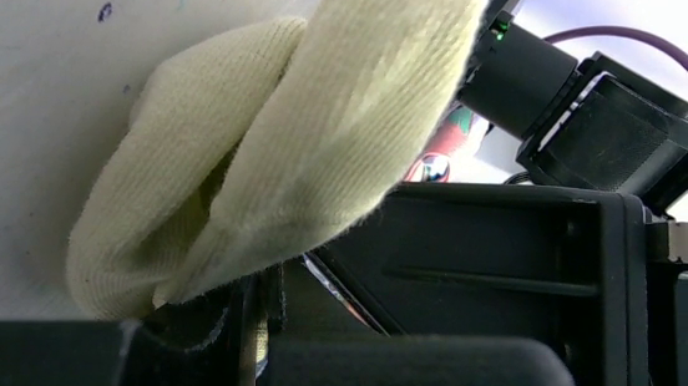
Tip to tip, the fabric at 320,113 measures about 63mm.
The true width of the fabric at 320,113 is 32mm.
The fabric at 320,113 lies at roughly 57mm from the camera.
